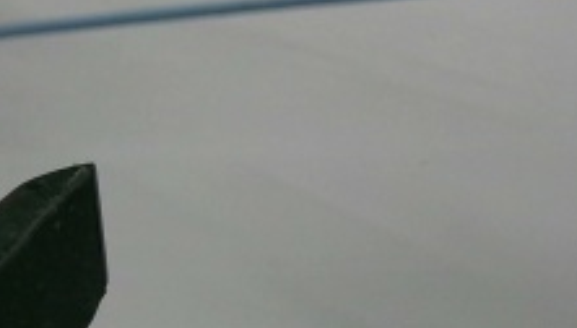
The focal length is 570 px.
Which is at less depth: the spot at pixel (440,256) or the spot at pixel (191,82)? The spot at pixel (440,256)
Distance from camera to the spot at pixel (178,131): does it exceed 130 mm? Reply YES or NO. YES
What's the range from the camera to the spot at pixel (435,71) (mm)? Roughly 317 mm
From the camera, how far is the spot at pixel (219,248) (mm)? Roughly 240 mm
